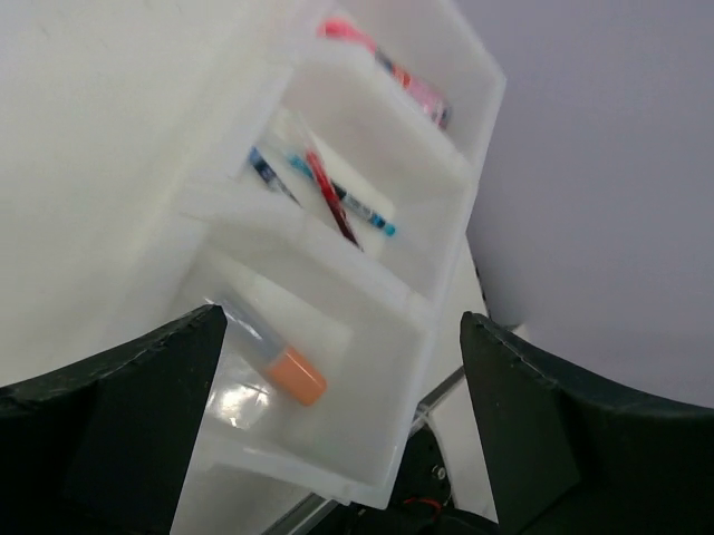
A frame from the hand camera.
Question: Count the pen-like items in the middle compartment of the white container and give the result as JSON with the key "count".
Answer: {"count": 3}

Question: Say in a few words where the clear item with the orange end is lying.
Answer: in the white bin's nearest compartment

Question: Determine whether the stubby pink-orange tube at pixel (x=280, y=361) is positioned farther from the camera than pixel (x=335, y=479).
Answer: Yes.

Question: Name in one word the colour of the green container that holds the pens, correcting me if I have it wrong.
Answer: White

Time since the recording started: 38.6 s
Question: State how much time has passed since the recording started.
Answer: 38.6 s

